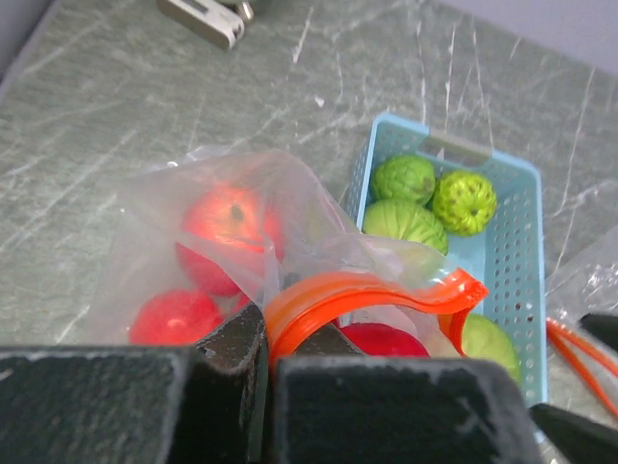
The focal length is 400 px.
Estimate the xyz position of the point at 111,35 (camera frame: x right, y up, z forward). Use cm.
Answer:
(-23.1, 22.9, 45.5)

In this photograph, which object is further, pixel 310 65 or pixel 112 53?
pixel 310 65

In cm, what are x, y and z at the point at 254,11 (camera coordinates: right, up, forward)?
(-7.3, 29.4, 52.3)

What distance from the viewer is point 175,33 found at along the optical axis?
48.0cm

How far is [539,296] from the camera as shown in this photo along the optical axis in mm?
402

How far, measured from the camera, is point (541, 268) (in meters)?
0.411

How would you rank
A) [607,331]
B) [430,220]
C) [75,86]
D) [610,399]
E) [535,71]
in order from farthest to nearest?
[535,71] > [610,399] > [75,86] > [430,220] > [607,331]

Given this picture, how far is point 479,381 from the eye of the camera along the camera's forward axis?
0.114ft

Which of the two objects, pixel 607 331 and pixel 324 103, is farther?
pixel 324 103

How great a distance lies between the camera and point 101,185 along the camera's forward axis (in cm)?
39.9

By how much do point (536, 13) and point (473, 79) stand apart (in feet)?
0.529

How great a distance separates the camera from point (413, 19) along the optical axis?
602 mm

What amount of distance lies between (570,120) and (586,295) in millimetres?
284

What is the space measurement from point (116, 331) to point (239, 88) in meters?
0.307

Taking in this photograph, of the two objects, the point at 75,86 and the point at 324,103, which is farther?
the point at 324,103

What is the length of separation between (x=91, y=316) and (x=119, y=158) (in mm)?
164

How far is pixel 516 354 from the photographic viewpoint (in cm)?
39.2

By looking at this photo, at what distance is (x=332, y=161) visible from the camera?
1.583ft

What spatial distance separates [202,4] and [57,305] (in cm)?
37.4

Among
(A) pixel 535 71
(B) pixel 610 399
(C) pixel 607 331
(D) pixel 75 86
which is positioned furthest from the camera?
(A) pixel 535 71

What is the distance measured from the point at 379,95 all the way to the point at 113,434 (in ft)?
1.819

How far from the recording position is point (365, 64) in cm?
54.7

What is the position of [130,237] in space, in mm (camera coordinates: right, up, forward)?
(-176, -5, 384)
